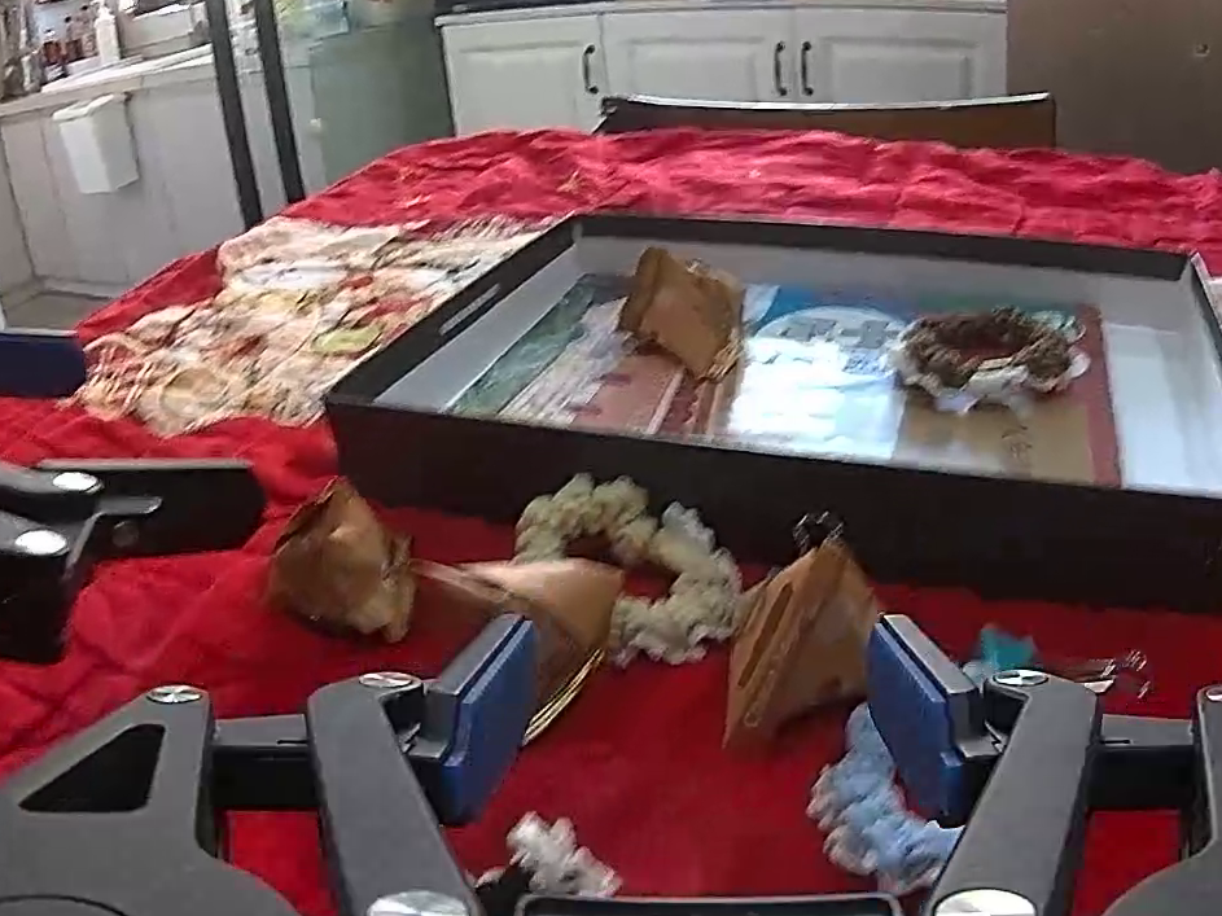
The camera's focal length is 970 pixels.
Viewed in portrait after a clockwise quarter-turn, does the blue scrunchie at x=875, y=810 lie toward the bottom or top?

bottom

On a centred gripper, which side is a bumper pad against the brown scrunchie at x=988, y=350 least needed, left or right?

left

If you cut the picture in two and binned the half without the brown scrunchie at x=988, y=350, which half, right or left, did you bin?

left

Suppose the blue scrunchie at x=875, y=810 leans over sideways onto the cream scrunchie at x=642, y=551. Which side of the blue scrunchie at x=875, y=810 should be propped, left or right, camera's view?

left

If they were exactly equal in size, which would fill less of the frame: the brown pyramid packet at x=683, y=311 or the blue scrunchie at x=875, y=810?

the brown pyramid packet

